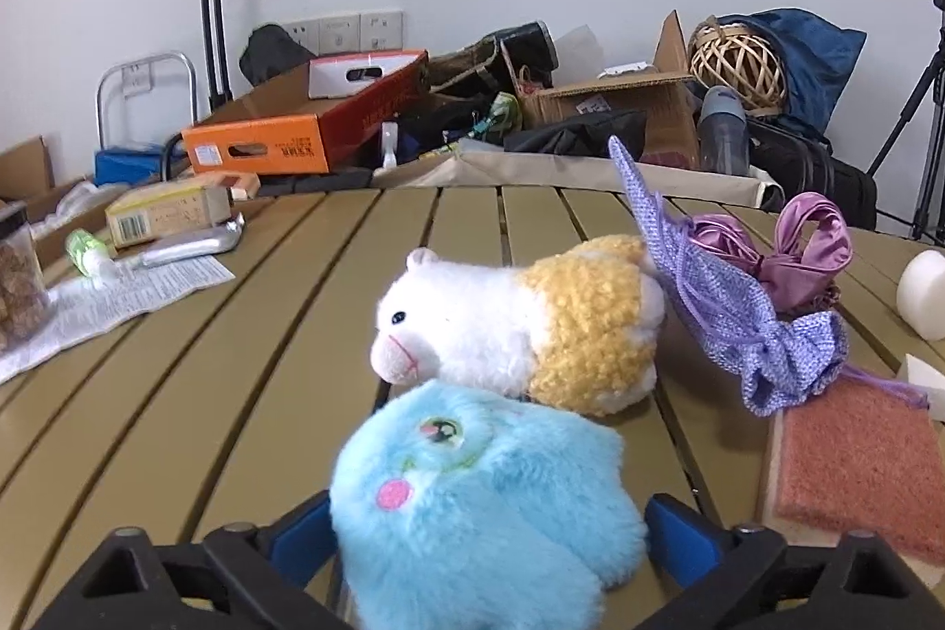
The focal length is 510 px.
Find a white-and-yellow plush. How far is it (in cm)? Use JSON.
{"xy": [521, 327], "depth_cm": 18.1}
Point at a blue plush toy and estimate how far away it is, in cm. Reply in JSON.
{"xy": [487, 519], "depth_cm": 11.5}
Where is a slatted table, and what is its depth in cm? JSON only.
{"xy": [157, 430], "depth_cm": 19.1}
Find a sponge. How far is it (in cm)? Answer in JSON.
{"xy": [858, 471], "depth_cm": 13.2}
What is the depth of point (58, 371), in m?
0.226
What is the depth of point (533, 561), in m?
0.112
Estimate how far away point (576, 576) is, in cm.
11.3
